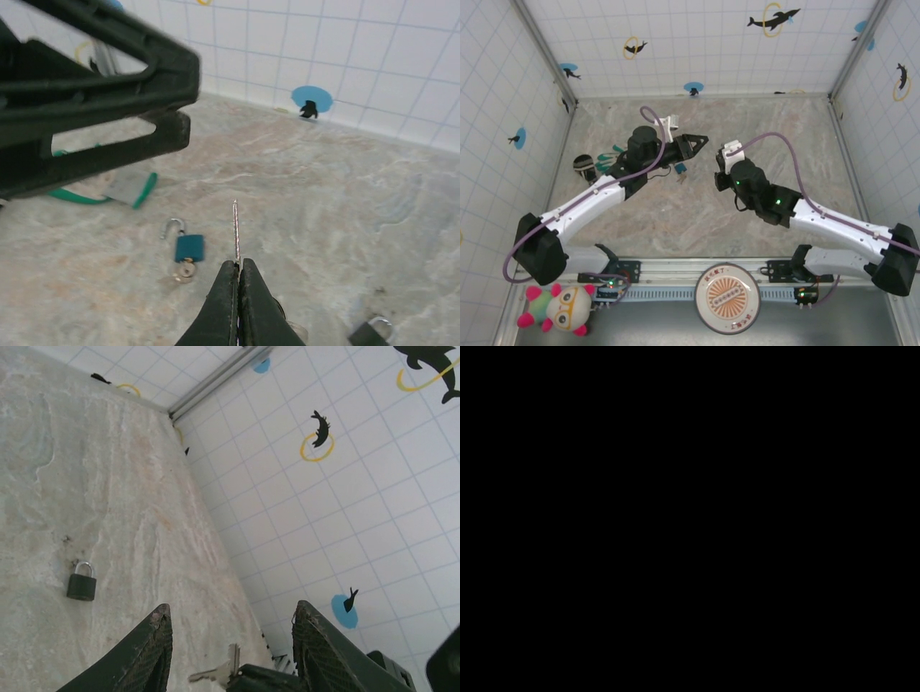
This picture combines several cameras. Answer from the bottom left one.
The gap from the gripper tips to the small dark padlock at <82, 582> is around 32 cm.
